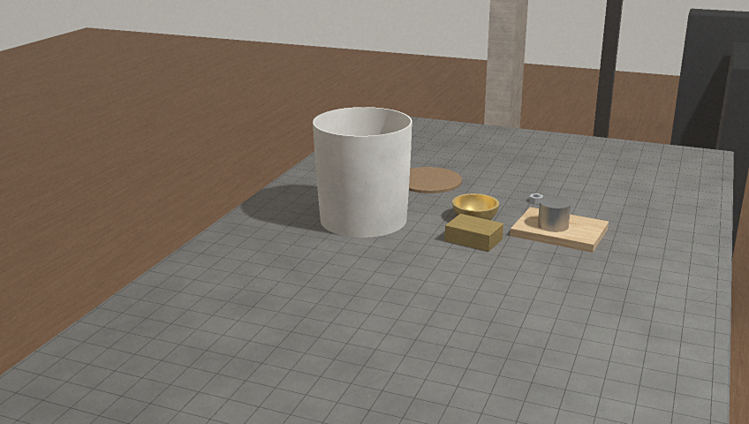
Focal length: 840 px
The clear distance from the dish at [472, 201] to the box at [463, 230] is 1.0 cm.
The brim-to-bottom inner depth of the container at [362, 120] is 11.8 cm.
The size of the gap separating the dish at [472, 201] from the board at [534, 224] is 2.8 cm.
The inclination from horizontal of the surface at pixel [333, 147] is 89 degrees.
